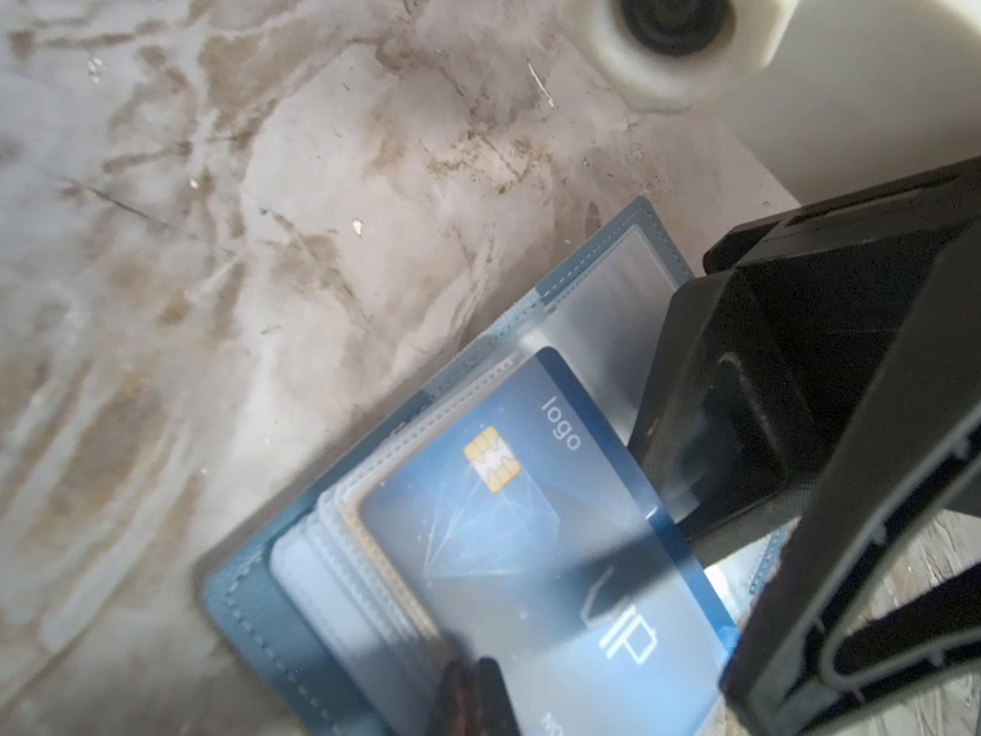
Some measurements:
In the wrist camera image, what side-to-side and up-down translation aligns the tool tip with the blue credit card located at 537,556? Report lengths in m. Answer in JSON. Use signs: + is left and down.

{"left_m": -0.013, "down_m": -0.015}

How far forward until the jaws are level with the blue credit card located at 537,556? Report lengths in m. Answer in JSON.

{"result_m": 0.016}

